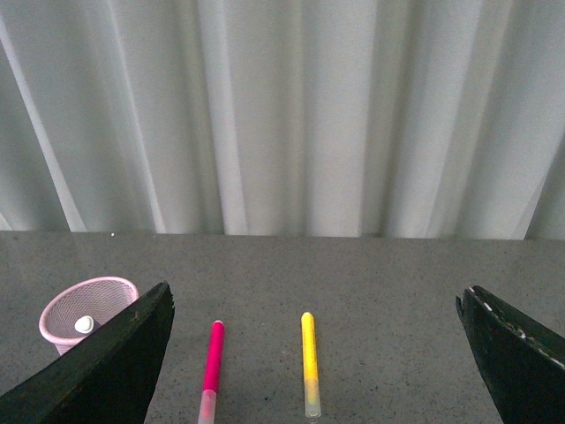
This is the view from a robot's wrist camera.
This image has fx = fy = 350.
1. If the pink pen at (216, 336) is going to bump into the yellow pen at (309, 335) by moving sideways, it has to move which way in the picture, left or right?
right
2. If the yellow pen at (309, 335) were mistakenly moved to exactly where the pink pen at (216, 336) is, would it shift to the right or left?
left
